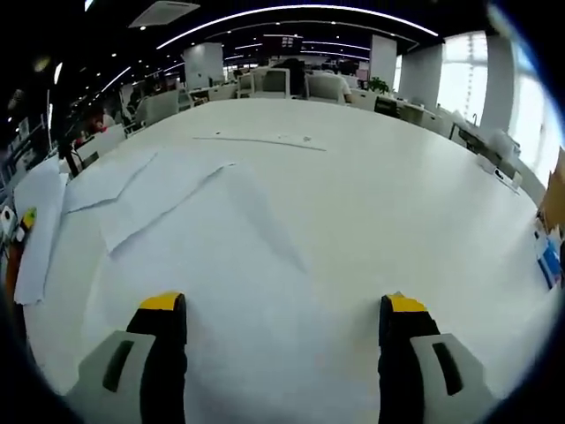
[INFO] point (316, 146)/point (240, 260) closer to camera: point (240, 260)
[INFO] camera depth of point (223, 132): 369 mm
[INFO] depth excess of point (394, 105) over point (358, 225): 2443 mm
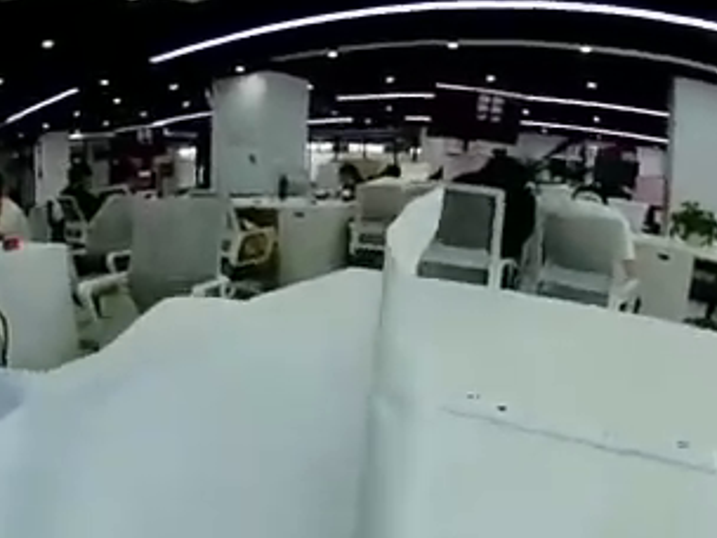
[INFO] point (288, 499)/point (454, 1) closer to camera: point (288, 499)
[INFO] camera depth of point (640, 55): 4282 mm
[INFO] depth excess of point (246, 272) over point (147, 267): 1509 mm
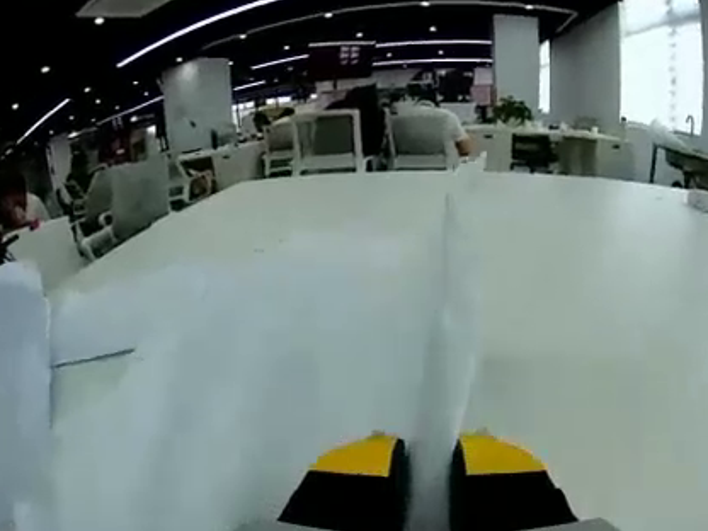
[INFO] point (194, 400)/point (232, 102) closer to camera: point (194, 400)
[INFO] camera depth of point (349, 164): 2272 mm
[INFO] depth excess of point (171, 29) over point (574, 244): 3226 mm
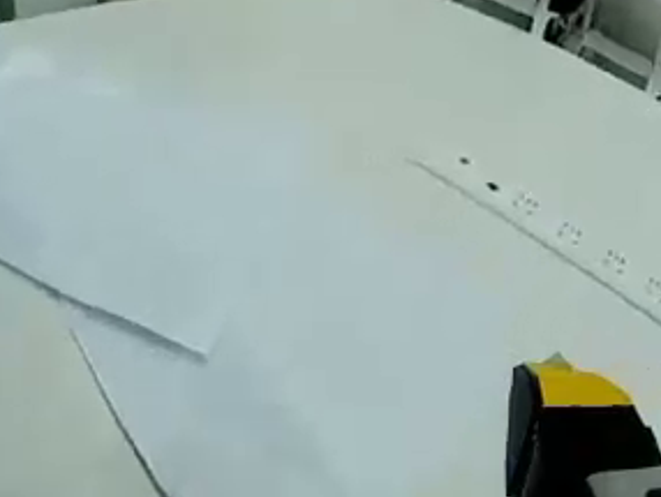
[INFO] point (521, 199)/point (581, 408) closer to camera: point (581, 408)
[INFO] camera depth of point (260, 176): 307 mm
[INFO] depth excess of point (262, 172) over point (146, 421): 137 mm
